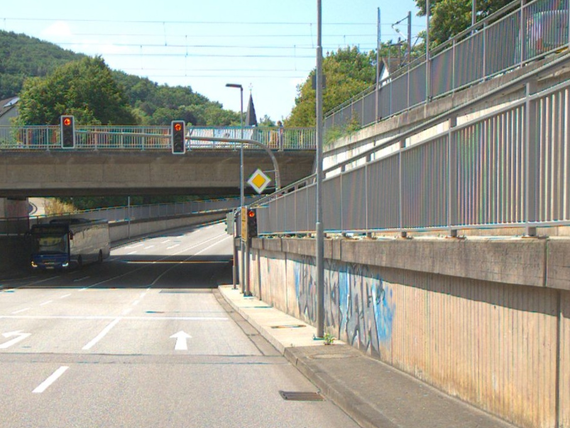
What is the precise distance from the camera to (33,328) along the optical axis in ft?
75.7

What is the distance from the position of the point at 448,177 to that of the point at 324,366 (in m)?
3.93

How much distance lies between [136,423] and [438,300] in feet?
12.3

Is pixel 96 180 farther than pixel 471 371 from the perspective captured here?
Yes

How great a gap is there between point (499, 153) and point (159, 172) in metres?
45.5

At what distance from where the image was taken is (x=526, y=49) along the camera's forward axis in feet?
64.4

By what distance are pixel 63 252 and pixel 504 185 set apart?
56.1 metres

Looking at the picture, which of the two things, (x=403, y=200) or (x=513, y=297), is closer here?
(x=513, y=297)

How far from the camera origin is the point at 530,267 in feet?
26.5

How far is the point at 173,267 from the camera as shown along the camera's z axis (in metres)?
69.2

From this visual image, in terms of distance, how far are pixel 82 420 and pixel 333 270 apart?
9895mm

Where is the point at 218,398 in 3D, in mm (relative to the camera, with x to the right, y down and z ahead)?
(-775, 2037, 11711)

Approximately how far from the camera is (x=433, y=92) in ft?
86.7

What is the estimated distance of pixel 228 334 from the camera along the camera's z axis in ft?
72.4

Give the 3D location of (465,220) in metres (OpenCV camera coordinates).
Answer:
(1.86, 0.07, 10.67)

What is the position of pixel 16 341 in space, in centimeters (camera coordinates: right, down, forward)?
(-526, 237, 1948)

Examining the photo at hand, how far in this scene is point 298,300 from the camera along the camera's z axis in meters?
25.0

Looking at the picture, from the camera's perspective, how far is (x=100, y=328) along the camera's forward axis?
76.5ft

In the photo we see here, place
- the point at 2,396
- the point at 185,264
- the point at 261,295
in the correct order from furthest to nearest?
the point at 185,264 > the point at 261,295 > the point at 2,396

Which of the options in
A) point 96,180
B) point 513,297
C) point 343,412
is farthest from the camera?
point 96,180

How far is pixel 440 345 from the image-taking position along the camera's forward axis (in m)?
11.4

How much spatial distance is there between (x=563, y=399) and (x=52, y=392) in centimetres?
648

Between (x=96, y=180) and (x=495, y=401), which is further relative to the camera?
(x=96, y=180)
